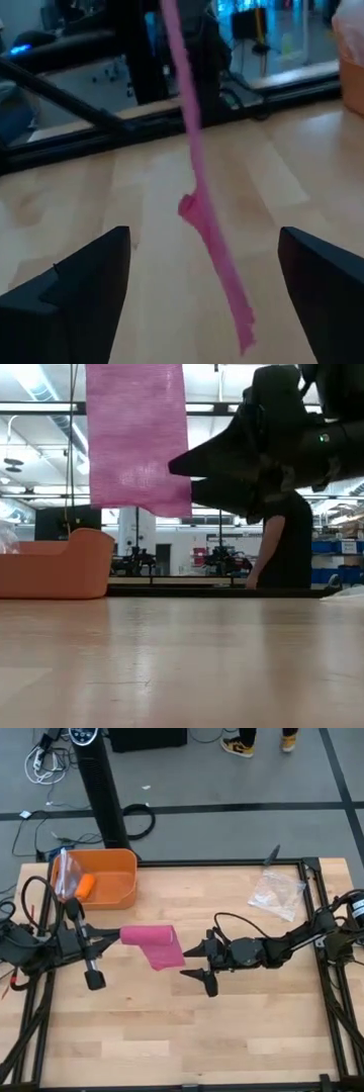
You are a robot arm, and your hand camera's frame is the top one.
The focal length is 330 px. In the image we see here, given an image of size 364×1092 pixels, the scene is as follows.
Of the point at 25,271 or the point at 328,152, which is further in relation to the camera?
the point at 328,152

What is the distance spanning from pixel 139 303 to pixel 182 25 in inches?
13.90

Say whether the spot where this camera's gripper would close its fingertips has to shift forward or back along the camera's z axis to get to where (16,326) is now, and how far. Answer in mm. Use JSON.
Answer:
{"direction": "back", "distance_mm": 66}

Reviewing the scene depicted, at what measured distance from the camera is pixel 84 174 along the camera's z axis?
476mm

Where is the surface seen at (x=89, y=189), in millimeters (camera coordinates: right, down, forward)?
(-124, 10, 435)

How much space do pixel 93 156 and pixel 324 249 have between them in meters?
0.473

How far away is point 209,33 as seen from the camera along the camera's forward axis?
45.0cm

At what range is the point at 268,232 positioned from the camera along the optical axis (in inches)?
11.73

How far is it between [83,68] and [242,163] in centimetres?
65.7

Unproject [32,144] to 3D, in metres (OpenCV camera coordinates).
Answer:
(-0.270, -0.068, 0.579)

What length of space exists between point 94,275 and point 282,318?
0.630ft

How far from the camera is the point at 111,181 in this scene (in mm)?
441

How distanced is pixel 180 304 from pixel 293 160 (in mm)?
228

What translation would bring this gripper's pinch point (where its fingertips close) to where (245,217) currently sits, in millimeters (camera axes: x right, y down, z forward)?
(54, 16, 213)

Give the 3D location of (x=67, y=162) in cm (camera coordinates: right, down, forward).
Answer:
(-18.7, -3.2, 52.8)

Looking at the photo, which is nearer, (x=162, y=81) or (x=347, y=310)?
(x=347, y=310)

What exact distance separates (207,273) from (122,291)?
186 millimetres

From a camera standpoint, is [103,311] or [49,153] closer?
[103,311]

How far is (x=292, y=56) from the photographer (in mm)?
3483

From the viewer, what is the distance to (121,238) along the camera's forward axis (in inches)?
3.63

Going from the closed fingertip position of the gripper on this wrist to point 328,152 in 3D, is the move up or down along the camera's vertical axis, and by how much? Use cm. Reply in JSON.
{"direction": "up", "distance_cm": 5.4}

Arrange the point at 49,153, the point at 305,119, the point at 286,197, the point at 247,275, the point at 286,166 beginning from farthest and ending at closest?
the point at 49,153, the point at 305,119, the point at 286,166, the point at 286,197, the point at 247,275

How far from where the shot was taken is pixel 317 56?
3.386 metres

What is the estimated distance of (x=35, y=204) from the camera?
17.03 inches

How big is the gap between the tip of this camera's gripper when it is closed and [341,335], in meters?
0.048

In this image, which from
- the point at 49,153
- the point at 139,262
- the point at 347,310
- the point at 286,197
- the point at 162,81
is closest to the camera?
the point at 347,310

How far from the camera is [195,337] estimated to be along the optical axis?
227 mm
